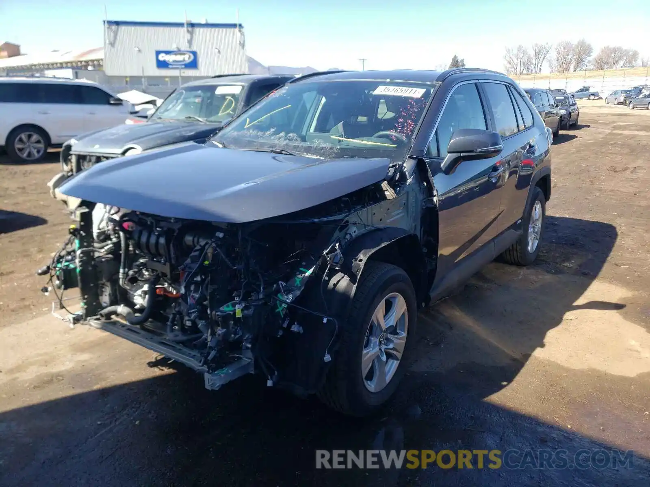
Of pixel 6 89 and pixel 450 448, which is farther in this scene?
pixel 6 89

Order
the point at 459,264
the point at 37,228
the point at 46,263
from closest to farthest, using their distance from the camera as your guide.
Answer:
the point at 459,264, the point at 46,263, the point at 37,228

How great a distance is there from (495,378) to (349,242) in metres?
1.61

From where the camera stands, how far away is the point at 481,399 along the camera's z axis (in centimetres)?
347

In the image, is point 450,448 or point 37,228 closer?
point 450,448

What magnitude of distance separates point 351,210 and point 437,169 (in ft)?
3.03

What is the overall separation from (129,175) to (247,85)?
573 centimetres

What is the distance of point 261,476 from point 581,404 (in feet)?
6.96

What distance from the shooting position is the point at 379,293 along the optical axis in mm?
3020

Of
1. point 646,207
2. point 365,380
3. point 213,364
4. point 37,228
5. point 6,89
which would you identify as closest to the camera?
point 213,364

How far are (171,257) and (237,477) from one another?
4.01ft

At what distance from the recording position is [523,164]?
16.9ft

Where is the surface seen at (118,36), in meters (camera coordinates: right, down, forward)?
(-14.57, -14.63, 37.22)

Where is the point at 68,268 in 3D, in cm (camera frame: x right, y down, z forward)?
(-165, 16, 339)

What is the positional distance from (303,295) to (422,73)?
2365 mm

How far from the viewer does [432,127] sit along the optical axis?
12.2ft

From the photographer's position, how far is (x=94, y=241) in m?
3.39

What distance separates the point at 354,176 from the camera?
9.88 feet

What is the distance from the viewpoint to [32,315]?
4641mm

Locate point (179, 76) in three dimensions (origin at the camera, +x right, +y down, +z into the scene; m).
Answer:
(-10.45, -11.97, 37.88)

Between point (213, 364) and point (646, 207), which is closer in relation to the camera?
point (213, 364)

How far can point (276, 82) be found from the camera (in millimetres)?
8836

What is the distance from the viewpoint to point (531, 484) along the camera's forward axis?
2736mm
